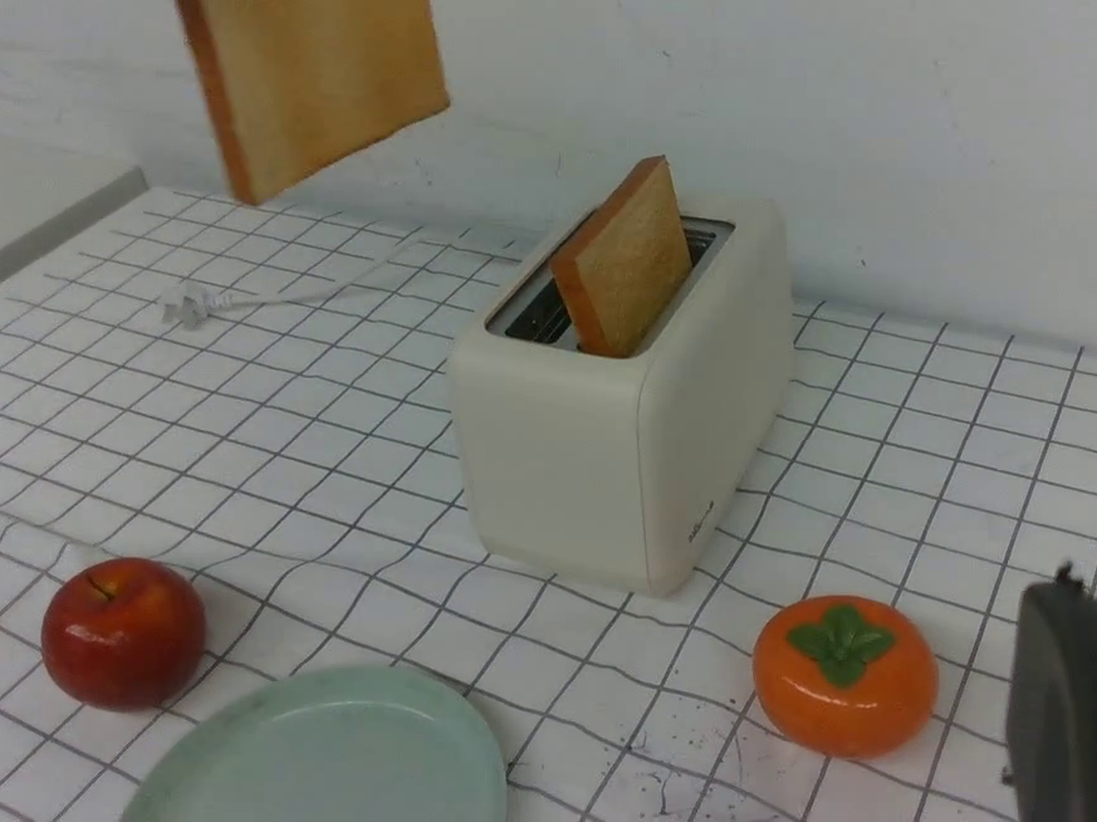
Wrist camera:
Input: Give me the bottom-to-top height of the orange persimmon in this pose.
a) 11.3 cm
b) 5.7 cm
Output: b
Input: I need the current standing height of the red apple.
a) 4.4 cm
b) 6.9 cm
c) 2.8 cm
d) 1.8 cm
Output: b
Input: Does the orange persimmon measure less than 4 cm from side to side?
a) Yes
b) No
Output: b
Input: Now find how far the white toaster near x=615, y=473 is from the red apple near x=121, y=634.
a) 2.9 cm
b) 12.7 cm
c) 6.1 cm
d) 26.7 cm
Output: d
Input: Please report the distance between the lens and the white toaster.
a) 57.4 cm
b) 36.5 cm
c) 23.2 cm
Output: a
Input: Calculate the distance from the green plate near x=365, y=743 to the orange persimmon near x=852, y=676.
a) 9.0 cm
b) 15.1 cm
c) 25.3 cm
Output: c
